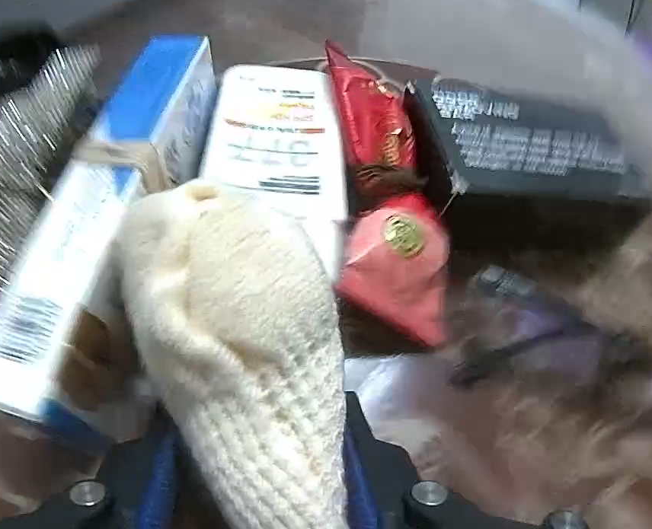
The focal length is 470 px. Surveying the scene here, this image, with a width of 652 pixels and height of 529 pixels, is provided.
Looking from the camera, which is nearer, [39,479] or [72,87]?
[39,479]

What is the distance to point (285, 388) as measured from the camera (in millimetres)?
91

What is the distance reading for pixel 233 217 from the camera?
0.099 metres

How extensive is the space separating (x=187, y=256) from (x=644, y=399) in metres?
0.177

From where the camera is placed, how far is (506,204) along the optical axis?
0.157m

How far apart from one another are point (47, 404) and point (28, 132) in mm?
84

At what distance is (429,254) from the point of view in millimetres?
147

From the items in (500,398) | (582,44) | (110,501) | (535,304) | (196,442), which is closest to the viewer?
(110,501)

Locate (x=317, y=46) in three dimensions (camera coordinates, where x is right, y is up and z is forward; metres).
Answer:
(-0.001, 0.122, 0.244)

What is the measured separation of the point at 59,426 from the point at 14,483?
4.7 cm

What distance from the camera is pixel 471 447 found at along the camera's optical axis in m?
0.135

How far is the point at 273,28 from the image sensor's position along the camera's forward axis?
252 millimetres

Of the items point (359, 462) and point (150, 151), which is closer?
point (359, 462)

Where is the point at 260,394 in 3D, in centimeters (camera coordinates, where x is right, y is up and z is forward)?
(-1.2, -2.6, 8.9)

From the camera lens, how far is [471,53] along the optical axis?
0.869 feet

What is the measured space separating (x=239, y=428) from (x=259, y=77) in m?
0.148

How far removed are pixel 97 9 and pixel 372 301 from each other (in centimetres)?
25.7

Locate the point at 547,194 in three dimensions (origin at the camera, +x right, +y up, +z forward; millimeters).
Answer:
(81, 25, 155)

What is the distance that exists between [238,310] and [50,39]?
7.13 inches

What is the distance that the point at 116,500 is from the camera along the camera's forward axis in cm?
7.2

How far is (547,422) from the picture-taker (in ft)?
0.466

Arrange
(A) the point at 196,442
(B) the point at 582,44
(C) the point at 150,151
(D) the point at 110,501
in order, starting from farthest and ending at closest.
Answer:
(B) the point at 582,44, (C) the point at 150,151, (A) the point at 196,442, (D) the point at 110,501

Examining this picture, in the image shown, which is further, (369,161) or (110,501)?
(369,161)
